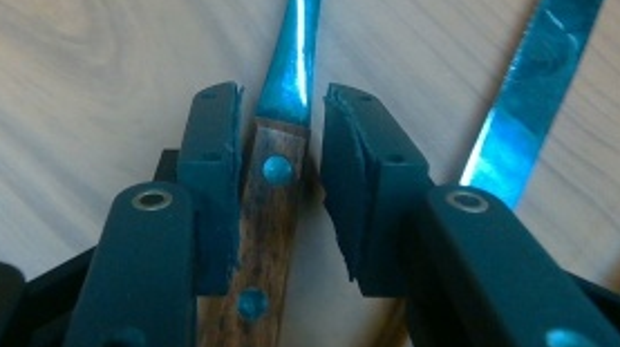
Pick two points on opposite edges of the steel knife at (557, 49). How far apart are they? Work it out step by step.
True size ≈ 1.5 cm
Endpoints: (525, 36), (579, 59)
Apparent size = √((579 − 525)² + (59 − 36)²) = 59 px
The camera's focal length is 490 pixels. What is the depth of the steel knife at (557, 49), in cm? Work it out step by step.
Distance = focal length × true size ÷ apparent size = 490 × 1.5 ÷ 59 = 12.5 cm
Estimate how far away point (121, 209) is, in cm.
6.7
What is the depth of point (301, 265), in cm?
10.9
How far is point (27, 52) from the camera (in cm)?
11.1
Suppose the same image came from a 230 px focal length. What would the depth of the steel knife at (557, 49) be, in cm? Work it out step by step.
Distance = focal length × true size ÷ apparent size = 230 × 1.5 ÷ 59 = 5.8 cm
